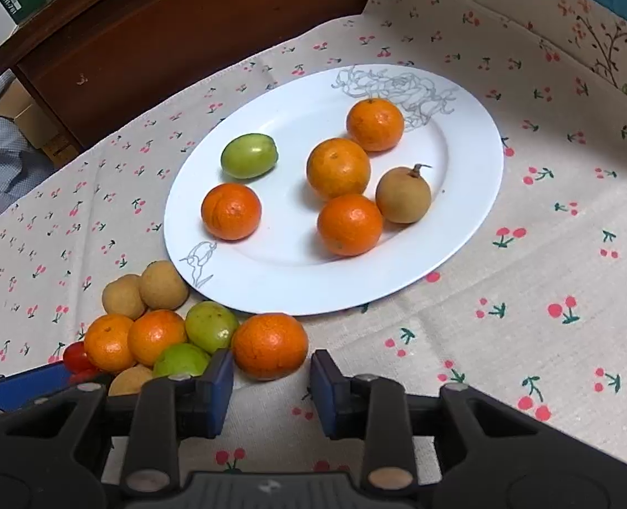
Please tell me whether the spot at pixel (8, 56) or the spot at pixel (155, 400) is farther from the camera. Answer: The spot at pixel (8, 56)
Please tell me whether the spot at pixel (138, 302) or the spot at pixel (151, 56) is farther from the camera. Answer: The spot at pixel (151, 56)
What's the distance from my viewpoint to the spot at pixel (66, 190)? A rough figure will do. Answer: 36 cm
Is the spot at pixel (347, 62) in excess of 70 cm from the lens? (yes/no) Answer: No
Q: distance between the spot at pixel (66, 190) and the spot at pixel (151, 56)? A rough figure will do. Answer: 17 cm
depth of the spot at pixel (59, 11)
A rough figure will do. Answer: 30 cm
Can you estimate how far the spot at pixel (347, 62) is from the spot at pixel (8, 56)? A rough figure will do. Answer: 36 cm
